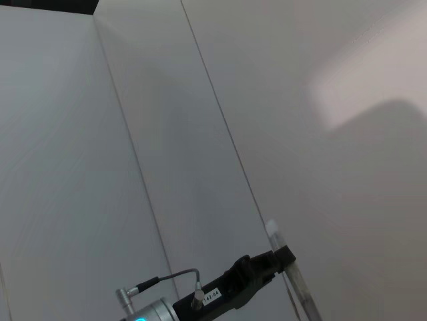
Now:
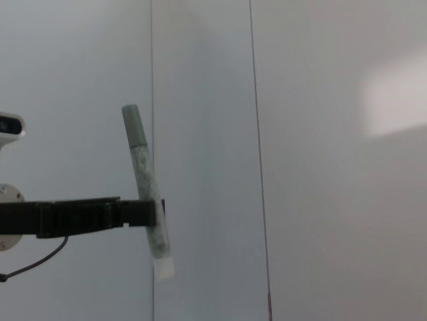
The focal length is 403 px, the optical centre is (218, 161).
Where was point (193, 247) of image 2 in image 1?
[209, 269]
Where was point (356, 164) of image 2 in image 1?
[326, 156]
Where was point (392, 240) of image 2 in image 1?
[374, 212]
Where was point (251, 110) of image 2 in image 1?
[224, 132]
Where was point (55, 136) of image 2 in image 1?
[55, 206]
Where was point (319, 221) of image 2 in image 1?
[310, 213]
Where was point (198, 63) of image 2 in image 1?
[165, 103]
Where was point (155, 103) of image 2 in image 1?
[136, 148]
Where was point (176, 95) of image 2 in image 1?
[153, 136]
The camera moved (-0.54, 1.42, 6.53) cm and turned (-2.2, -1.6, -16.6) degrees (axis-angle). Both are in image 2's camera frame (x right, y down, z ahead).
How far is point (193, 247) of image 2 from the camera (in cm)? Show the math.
In image 1: (209, 269)
Lens distortion: small
Corrected for the turn = (209, 269) rotated by (2.2, 1.6, 16.6) degrees = (192, 247)
Parallax in x = 192 − 193 = -1 px, too small to triangulate
Estimated depth ≈ 82.3 cm
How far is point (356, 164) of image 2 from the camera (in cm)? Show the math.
In image 1: (326, 156)
Lens distortion: small
Corrected for the turn = (326, 156) rotated by (2.2, 1.6, 16.6) degrees = (337, 174)
Parallax in x = 337 − 356 = -19 px
Pixels from centre = 337 − 218 = 119 px
Depth = (focal length × move right − pixels from centre × move ahead) / parallax = (403 × (-0.54) − 119 × 6.53) / (-19) = (-217.62 − 777.07) / (-19) = -994.69 / (-19) = 52.4 cm
